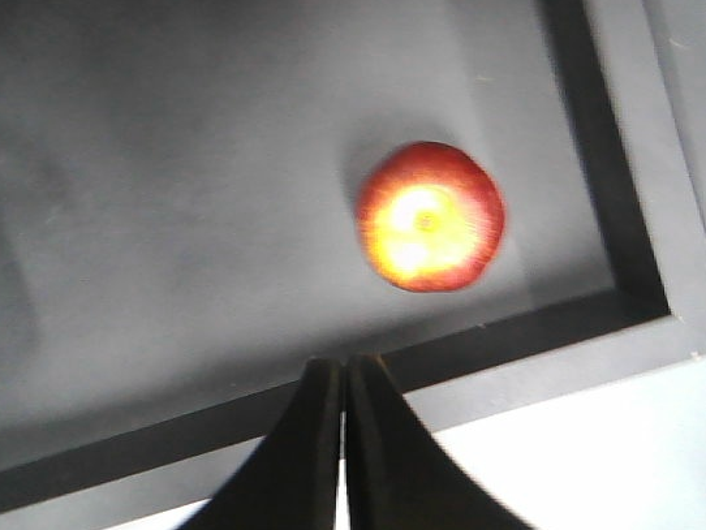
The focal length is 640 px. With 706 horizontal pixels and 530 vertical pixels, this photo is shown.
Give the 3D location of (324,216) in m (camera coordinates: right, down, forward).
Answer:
(-0.015, -0.026, 0.346)

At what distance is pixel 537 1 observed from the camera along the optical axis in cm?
31.1

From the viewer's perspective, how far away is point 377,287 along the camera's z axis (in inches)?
13.82

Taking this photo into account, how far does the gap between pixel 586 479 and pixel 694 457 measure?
0.062m

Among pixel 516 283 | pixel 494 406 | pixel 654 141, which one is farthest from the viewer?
pixel 516 283

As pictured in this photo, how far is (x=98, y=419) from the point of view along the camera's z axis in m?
0.380

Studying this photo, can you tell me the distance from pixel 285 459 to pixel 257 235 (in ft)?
0.895

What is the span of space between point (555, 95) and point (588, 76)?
0.164 feet

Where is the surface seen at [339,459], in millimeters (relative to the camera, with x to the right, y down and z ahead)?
(-2, 29, 97)

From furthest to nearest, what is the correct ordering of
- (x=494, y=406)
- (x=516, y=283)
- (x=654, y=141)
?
1. (x=516, y=283)
2. (x=494, y=406)
3. (x=654, y=141)

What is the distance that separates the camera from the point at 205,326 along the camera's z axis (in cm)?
36.2

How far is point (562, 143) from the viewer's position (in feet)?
1.136

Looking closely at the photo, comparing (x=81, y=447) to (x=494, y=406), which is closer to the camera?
(x=494, y=406)

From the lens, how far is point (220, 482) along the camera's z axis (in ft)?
1.048

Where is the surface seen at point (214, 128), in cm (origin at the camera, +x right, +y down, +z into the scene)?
(-7.3, -7.3, 33.9)

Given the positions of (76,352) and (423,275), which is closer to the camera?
(423,275)

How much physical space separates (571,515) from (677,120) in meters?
0.245

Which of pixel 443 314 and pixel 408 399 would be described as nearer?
pixel 408 399

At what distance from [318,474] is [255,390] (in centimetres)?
30.7

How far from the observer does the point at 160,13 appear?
1.083 ft

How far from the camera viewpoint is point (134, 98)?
34.0 cm

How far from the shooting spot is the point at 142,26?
1.090ft

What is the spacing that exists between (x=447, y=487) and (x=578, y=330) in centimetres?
26.5
